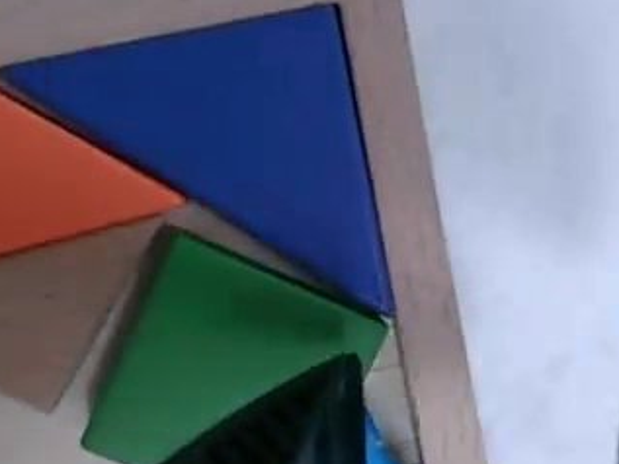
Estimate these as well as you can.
**Tell me the distance between the camera and the tray at pixel 416,223.**
5.7 in

**How far off is the green square at pixel 206,342 from whoever took this picture?**
5.6 in

**Depth of the point at 118,340 from the viewer?**
5.7 in

**I want to know how far the green square at pixel 206,342 is from the tray at pixel 416,223.**
1.5 in

